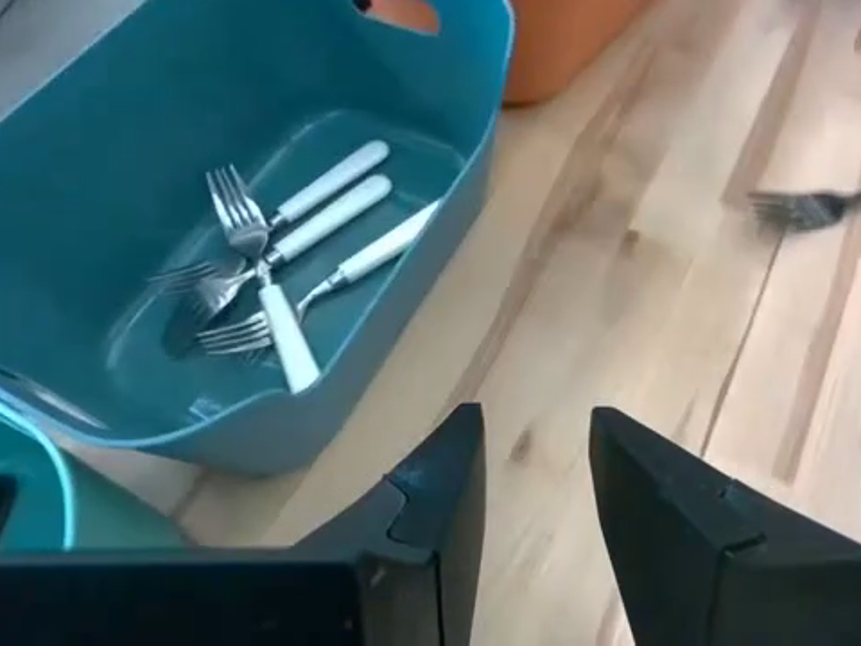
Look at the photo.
The fork seen at 806,212: how far in front of the fingers, along the direction the hand points (cm)? Round it. Leave out the unit.
27
how far left right up down to get on the fork seen at 806,212
In cm, please. Round it. Leave out the unit. Positive means left and up.
-19, +0
